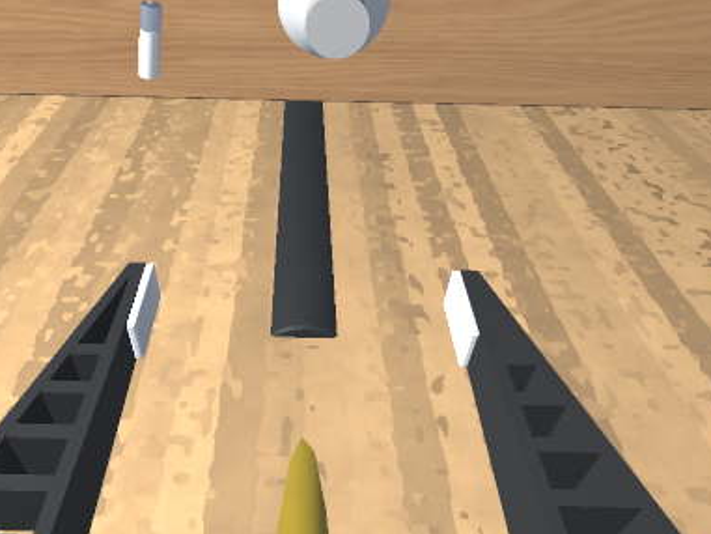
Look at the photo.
distant one of the spot at pixel column 10, row 359, the battery at column 150, row 40	The spot at pixel column 10, row 359.
the spot at pixel column 396, row 493 or the spot at pixel column 161, row 346 nearer camera	The spot at pixel column 396, row 493.
the spot at pixel column 361, row 463 depth value	46.1 cm.
the spot at pixel column 532, row 58 depth (from camera)	40.0 cm.
distance from camera to the spot at pixel column 323, row 111	93.5 cm.
straight-line distance the battery at column 150, row 40 to the spot at pixel column 532, row 58	26.7 cm.
